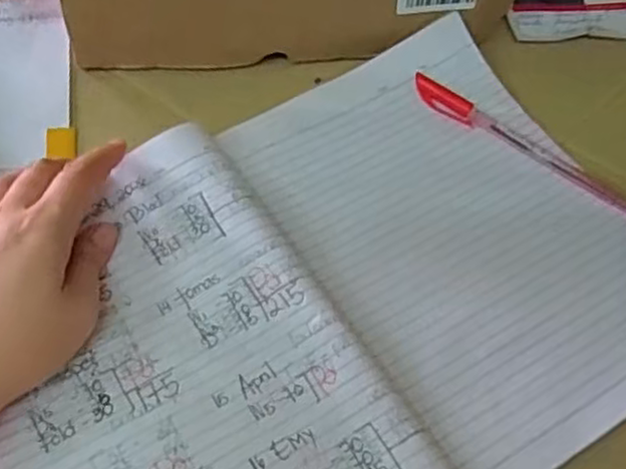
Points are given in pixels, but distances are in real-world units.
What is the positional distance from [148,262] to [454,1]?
0.253 m

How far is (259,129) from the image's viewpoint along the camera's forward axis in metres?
0.430

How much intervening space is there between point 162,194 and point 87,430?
0.129 meters

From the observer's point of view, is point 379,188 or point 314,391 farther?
point 379,188

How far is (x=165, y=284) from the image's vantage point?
1.197 ft

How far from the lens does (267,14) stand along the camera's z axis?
44.0 centimetres

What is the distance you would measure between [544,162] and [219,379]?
234 mm

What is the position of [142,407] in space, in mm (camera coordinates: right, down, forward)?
(-81, 82, 334)

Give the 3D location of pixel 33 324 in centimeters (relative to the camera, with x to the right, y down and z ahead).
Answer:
(-12.2, 3.9, 30.1)

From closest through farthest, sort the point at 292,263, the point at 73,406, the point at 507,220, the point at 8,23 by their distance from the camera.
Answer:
1. the point at 73,406
2. the point at 292,263
3. the point at 507,220
4. the point at 8,23

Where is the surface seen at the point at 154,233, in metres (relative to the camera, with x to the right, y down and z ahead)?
(-0.086, 0.000, 0.377)

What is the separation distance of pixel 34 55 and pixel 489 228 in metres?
0.310

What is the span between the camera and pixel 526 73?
487mm

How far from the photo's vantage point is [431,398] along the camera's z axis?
0.359 m

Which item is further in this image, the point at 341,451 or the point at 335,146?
the point at 335,146

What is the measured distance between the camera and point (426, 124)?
0.448 meters

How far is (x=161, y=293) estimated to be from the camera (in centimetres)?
36.3

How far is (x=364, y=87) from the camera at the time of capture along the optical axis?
0.459 m

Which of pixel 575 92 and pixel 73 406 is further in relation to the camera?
pixel 575 92

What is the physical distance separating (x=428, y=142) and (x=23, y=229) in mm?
245

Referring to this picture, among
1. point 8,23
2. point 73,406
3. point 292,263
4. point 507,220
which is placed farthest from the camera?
point 8,23

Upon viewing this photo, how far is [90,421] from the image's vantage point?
0.327 m

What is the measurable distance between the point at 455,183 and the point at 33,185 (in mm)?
239
